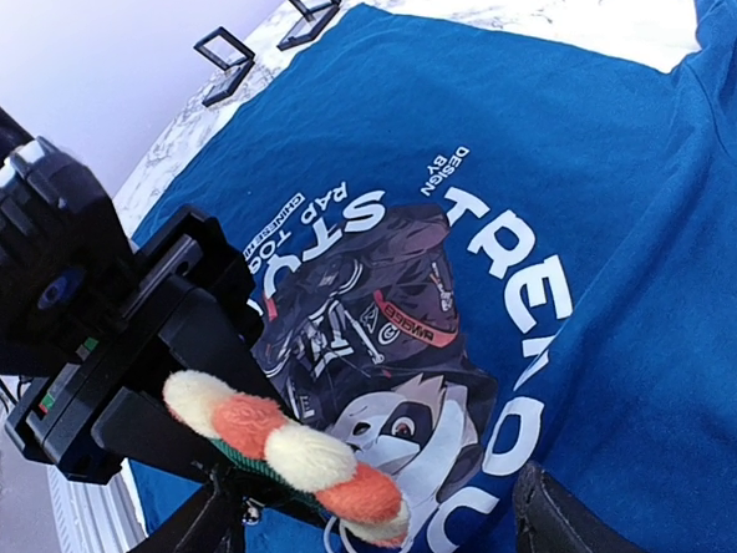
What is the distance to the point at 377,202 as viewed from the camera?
0.244m

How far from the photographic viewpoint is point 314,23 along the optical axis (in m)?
0.461

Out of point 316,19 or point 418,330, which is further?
point 316,19

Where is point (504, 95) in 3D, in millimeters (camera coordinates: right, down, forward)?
(81, -108, 228)

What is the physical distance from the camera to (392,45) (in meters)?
0.328

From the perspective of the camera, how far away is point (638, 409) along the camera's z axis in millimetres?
122

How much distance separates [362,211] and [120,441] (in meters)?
0.184

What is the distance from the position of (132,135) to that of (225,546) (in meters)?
0.741

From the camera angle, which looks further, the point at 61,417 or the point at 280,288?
the point at 280,288

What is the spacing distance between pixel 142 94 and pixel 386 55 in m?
0.515

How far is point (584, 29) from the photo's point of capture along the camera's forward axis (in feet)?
0.733

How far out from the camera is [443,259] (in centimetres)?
19.9

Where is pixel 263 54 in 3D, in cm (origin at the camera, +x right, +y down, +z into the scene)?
(-15.0, -31.4, 53.2)

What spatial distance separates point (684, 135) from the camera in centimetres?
14.0

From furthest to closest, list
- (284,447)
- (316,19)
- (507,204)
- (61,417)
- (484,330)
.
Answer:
(316,19) > (507,204) > (484,330) > (61,417) > (284,447)

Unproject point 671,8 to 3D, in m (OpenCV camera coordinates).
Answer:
(0.200, -0.176, 0.190)

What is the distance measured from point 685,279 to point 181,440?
17.9cm

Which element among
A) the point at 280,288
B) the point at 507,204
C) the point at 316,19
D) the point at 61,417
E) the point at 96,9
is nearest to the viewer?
the point at 61,417

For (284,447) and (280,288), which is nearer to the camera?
(284,447)

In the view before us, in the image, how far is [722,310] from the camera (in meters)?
0.117

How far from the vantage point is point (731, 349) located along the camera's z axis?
110 mm

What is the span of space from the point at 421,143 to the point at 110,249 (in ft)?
0.693

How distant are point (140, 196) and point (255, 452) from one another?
55.6 centimetres
